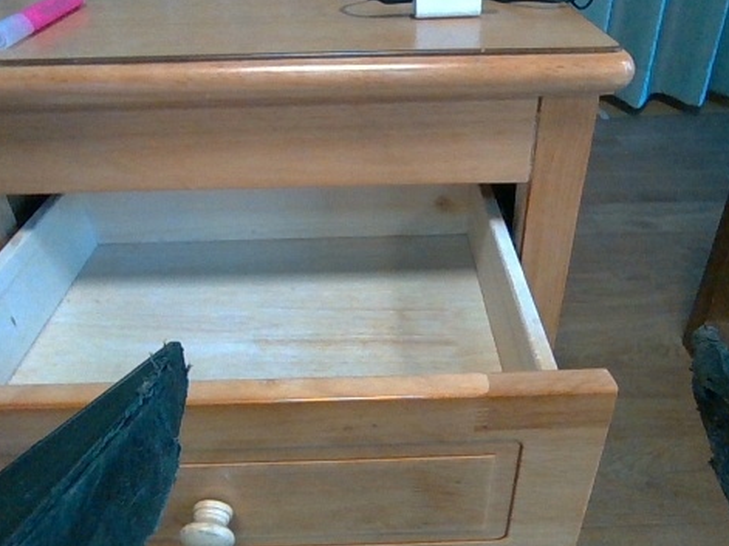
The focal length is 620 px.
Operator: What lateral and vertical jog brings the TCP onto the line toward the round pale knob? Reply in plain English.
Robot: About 0.08 m to the left and 0.18 m down.
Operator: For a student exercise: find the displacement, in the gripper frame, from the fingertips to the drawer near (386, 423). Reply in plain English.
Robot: About 0.01 m to the left, 0.13 m down and 0.11 m forward.
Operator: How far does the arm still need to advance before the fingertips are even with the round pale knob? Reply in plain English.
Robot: Roughly 0.09 m ahead of the tips.
